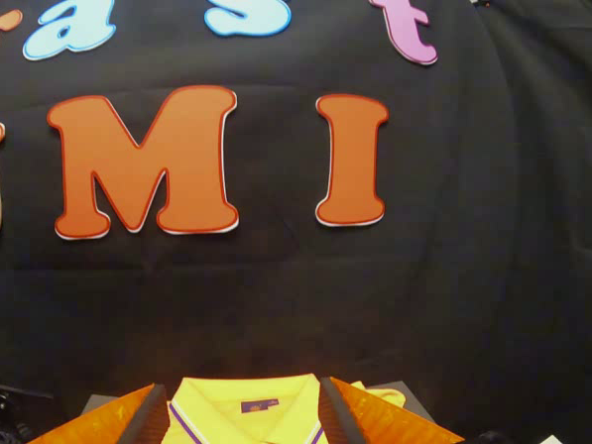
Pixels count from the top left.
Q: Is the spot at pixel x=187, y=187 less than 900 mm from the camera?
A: yes
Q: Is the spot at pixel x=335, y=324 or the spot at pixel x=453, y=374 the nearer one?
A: spot at pixel x=335, y=324
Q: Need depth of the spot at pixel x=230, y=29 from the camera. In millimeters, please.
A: 561
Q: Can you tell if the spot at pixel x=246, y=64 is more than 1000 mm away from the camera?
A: no
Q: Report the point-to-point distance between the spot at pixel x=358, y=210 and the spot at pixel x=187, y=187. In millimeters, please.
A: 374
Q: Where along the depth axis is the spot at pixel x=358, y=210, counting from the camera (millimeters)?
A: 717
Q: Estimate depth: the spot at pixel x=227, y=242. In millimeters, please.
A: 641
